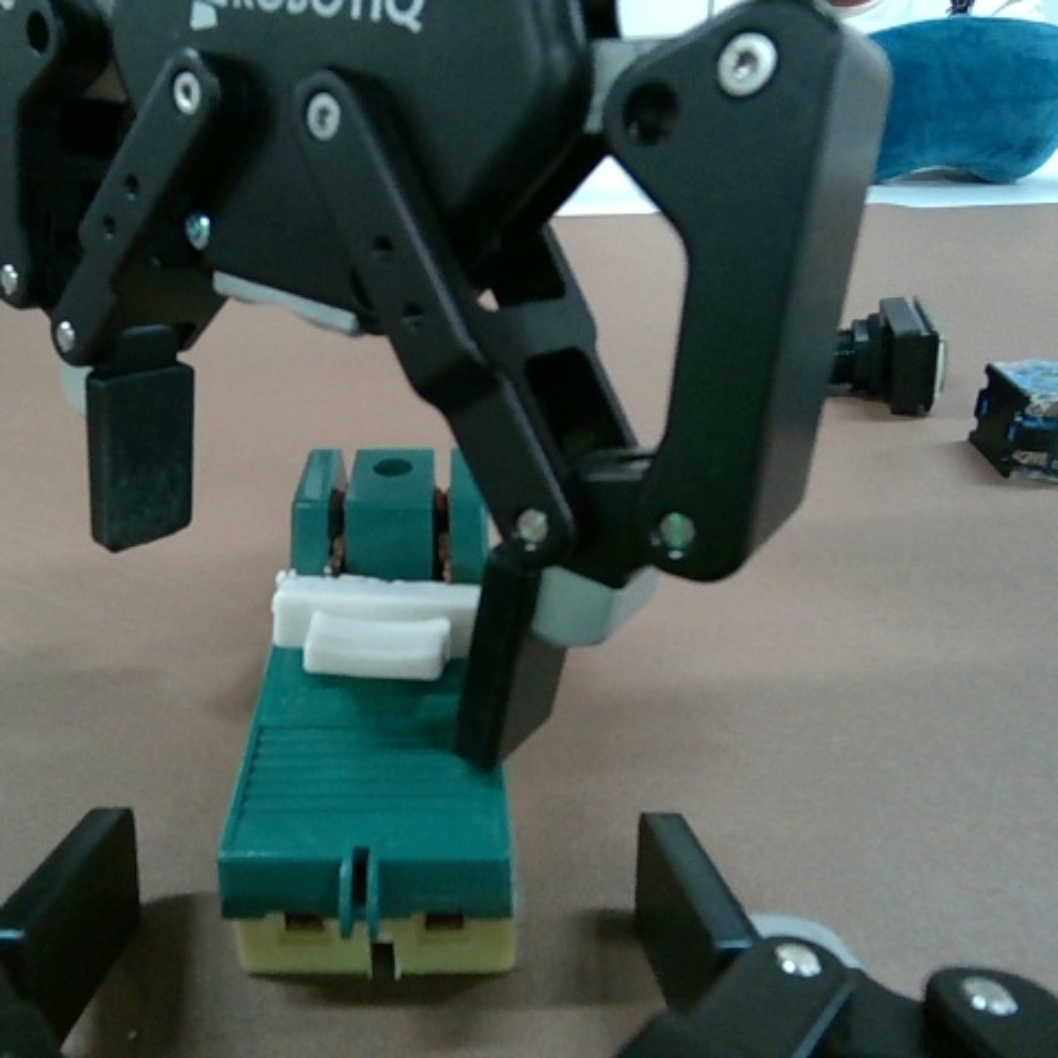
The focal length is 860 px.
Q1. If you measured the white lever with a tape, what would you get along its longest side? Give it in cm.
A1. 2.4

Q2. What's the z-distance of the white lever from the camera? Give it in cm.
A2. 14.2

